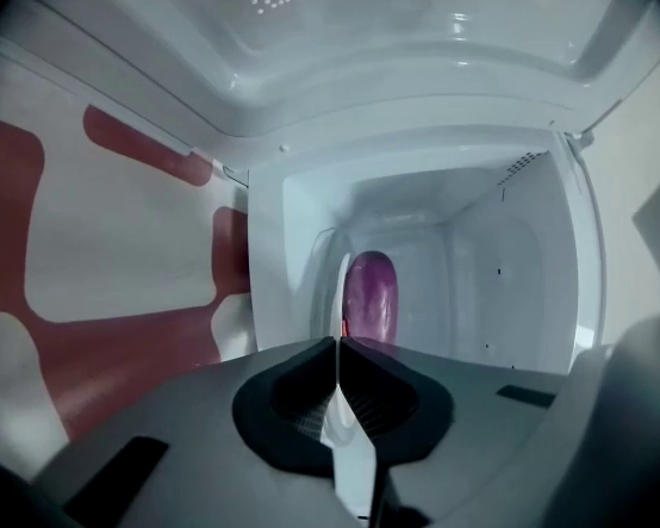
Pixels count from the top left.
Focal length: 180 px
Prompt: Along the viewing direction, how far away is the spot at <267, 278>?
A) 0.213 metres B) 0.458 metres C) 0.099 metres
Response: C

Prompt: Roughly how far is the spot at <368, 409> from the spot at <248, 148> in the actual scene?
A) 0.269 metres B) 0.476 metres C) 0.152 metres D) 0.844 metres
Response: C

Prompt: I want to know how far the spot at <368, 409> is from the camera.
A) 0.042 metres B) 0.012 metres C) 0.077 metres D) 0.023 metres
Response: C

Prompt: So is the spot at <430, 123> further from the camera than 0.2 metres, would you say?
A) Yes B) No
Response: B

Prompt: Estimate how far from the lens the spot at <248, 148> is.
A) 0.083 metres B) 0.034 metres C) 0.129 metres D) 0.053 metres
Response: A

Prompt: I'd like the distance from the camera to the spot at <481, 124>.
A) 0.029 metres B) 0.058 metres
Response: B

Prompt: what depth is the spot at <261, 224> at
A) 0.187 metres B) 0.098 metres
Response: B

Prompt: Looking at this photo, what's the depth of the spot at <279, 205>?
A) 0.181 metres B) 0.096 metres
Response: B

